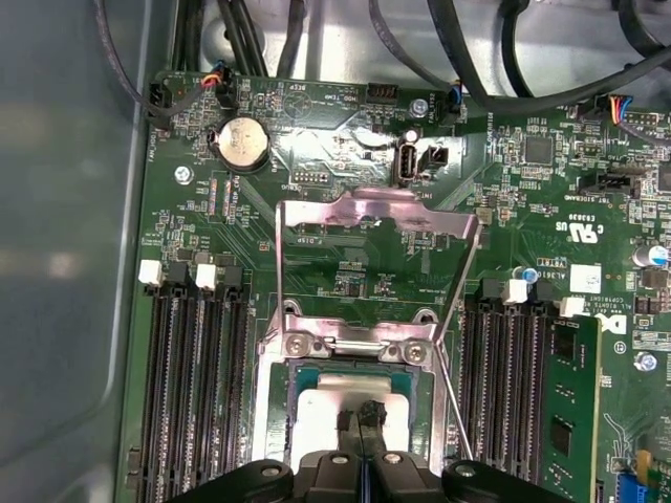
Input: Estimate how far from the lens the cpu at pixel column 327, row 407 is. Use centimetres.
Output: 15.9 centimetres
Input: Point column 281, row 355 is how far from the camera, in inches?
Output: 6.5 inches
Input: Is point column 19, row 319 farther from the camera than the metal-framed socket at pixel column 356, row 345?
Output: No
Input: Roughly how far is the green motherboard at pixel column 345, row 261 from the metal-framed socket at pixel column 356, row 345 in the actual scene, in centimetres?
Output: 3.4 centimetres
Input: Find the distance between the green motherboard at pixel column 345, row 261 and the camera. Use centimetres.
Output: 17.0 centimetres
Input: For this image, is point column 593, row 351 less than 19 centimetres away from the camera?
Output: Yes
